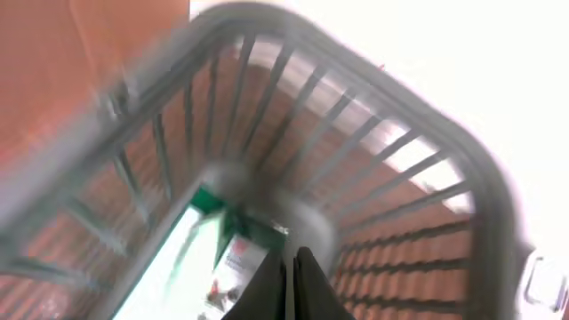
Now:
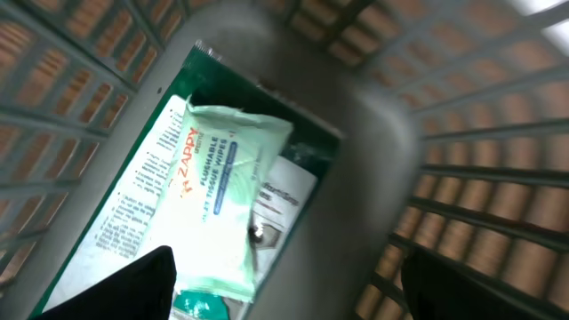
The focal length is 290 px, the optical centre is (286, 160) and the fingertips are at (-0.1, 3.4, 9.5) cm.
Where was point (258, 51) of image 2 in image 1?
[240, 186]
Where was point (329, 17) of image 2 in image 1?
[279, 165]
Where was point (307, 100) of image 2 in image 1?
[267, 212]
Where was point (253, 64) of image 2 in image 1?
[236, 194]
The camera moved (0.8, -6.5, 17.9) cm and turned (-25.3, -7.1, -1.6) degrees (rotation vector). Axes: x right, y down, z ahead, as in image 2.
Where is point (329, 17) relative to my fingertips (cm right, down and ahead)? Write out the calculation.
Same point in image 1: (279, 165)
Lens distortion: small, but the shift is too small to rely on once the turn is undone
Depth ≈ 20.5 cm
Right of the camera = (x - centre x) × depth / focal length = (329 - 286) × 20.5 / 290 = 3.0 cm
Down from the camera = (y - centre y) × depth / focal length = (17 - 160) × 20.5 / 290 = -10.1 cm
Offset = (right, down, depth) - fingertips = (3.0, -10.1, 20.5) - (-0.1, 3.4, 9.5) = (3.1, -13.5, 11.0) cm
If I closed now, would that point be between the fingertips? no
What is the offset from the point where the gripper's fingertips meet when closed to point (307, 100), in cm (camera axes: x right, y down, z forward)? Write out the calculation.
Same point in image 1: (267, 212)
Lens distortion: small
Corrected for the turn = (267, 212) rotated by (25.3, 7.1, 1.6) degrees = (304, 81)
Parallax in y = 81 - 100 = -19 px
Pixels from centre = 81 - 160 = -79 px
Depth = (focal length × move down - pixels from centre × move ahead) / parallax = (290 × (-6.5) - (-79) × 17.9) / (-19) = (-1885 - (-1414.1)) / (-19) = -470.9 / (-19) = 24.8 cm
Right of the camera = (x - centre x) × depth / focal length = (307 - 286) × 24.8 / 290 = 1.8 cm
Down from the camera = (y - centre y) × depth / focal length = (100 - 160) × 24.8 / 290 = -5.1 cm
Offset = (right, down, depth) - fingertips = (1.8, -5.1, 24.8) - (-0.1, 3.4, 9.5) = (1.9, -8.5, 15.3) cm
If I closed now, would that point be between the fingertips? no
